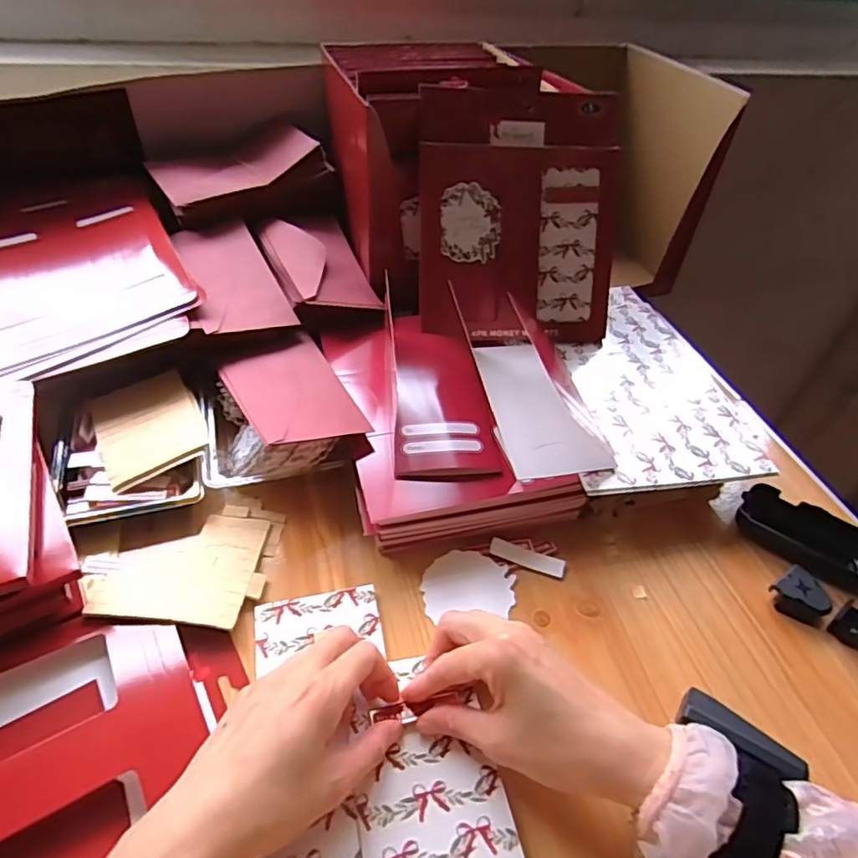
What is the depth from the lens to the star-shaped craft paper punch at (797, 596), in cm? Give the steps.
Edges: (771, 584), (820, 625)
Real size across the line of sight ≈ 4.9 cm
Apparent size = √((820 - 771)² + (625 - 584)²) = 64 px
Focal length ≈ 570 px
Distance from the camera = focal length · real size / apparent size = 570 · 4.9 / 64 = 43.6 cm
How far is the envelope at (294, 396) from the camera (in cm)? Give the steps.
Edges: (298, 332), (366, 433)
Real size across the line of sight ≈ 10.9 cm
Apparent size = √((366 - 298)² + (433 - 332)²) = 122 px
Distance from the camera = focal length · real size / apparent size = 570 · 10.9 / 122 = 50.9 cm
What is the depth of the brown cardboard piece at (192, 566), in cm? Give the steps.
Edges: (77, 541), (271, 560)
Real size across the line of sight ≈ 14.8 cm
Apparent size = √((271 - 77)² + (560 - 541)²) = 195 px
Distance from the camera = focal length · real size / apparent size = 570 · 14.8 / 195 = 43.3 cm
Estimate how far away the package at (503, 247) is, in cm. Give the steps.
Edges: (518, 146), (518, 340)
Real size across the line of sight ≈ 19.4 cm
Apparent size = 340 - 146 = 194 px
Distance from the camera = focal length · real size / apparent size = 570 · 19.4 / 194 = 57.0 cm
